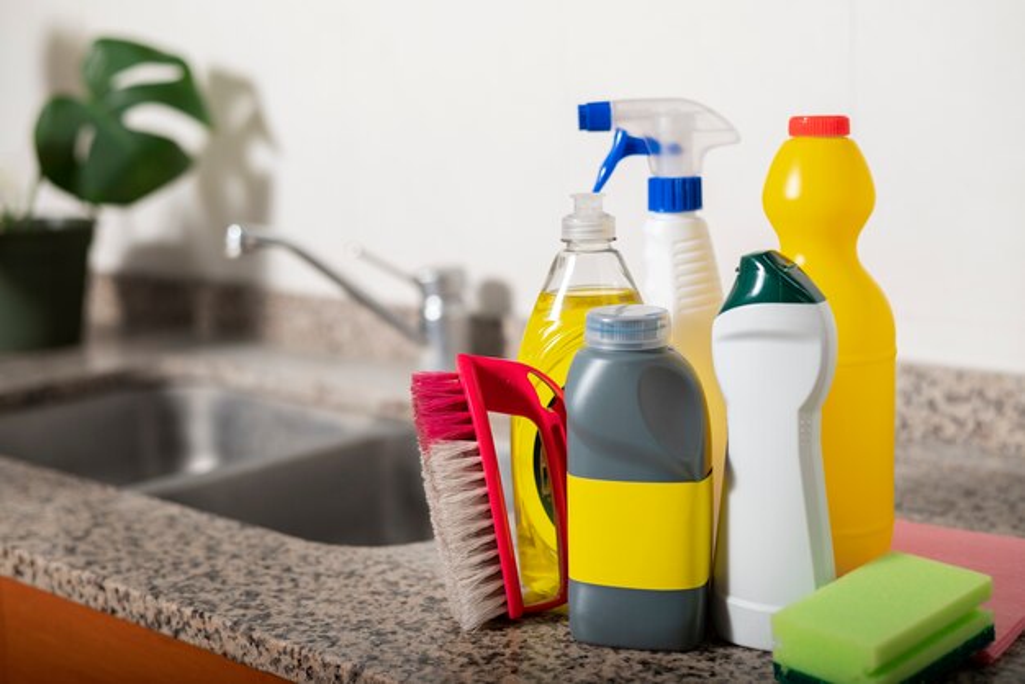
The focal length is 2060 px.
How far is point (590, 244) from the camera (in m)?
1.270
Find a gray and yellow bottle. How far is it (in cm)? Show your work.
Location: (636, 485)
Edge pixels: (629, 305), (645, 648)
Size in pixels = √((645 − 629)² + (648 − 305)²) = 343 px
Physical size ≈ 19.5 cm
Depth = focal length × physical size / size in pixels = 2060 × 19.5 / 343 = 117.1 cm
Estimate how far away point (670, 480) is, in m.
1.162
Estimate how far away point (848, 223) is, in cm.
123.6
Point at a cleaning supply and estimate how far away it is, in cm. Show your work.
Location: (863, 319)
Edge pixels: (814, 117), (876, 555)
Size in pixels = √((876 − 814)² + (555 − 117)²) = 442 px
Physical size ≈ 26.5 cm
Depth = focal length × physical size / size in pixels = 2060 × 26.5 / 442 = 123.5 cm
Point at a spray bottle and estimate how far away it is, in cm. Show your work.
Location: (673, 226)
Edge pixels: (650, 102), (716, 508)
Size in pixels = √((716 − 650)² + (508 − 102)²) = 411 px
Physical size ≈ 25.2 cm
Depth = focal length × physical size / size in pixels = 2060 × 25.2 / 411 = 126.3 cm
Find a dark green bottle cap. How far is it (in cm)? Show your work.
Location: (770, 282)
Edge pixels: (734, 282), (814, 283)
Size in pixels = √((814 − 734)² + (283 − 282)²) = 80 px
Physical size ≈ 4.5 cm
Depth = focal length × physical size / size in pixels = 2060 × 4.5 / 80 = 115.9 cm
